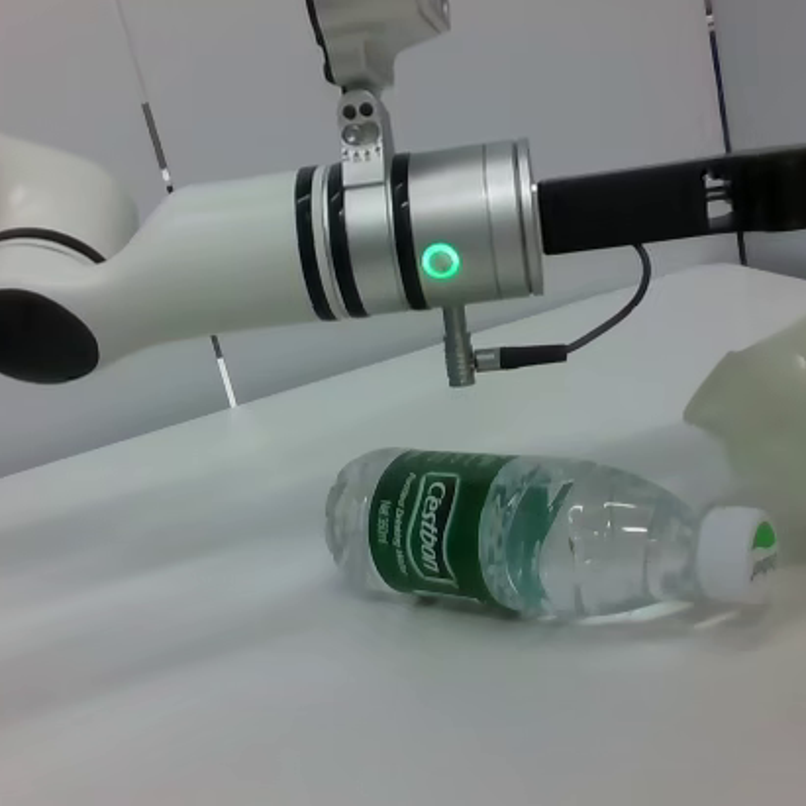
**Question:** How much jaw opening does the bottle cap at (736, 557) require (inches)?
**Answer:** 1.1 inches

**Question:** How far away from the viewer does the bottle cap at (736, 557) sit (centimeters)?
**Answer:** 39.7 centimeters

